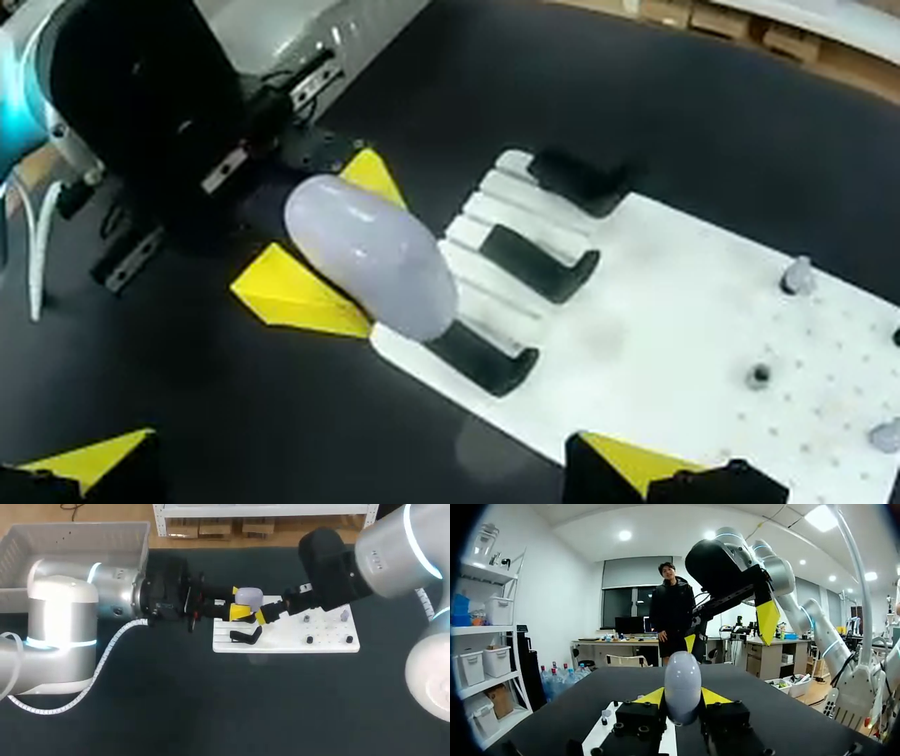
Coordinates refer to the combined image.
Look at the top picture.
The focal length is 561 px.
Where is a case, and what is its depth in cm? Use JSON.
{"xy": [367, 257], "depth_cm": 14.0}
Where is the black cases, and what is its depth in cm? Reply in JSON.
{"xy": [486, 357], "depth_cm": 26.2}
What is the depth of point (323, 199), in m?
0.150
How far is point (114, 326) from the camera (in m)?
0.389
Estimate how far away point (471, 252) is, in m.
0.324
